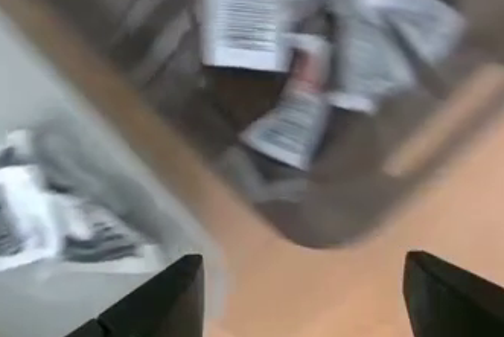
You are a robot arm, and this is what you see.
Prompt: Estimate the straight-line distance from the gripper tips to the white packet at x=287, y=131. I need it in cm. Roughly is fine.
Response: 12 centimeters.

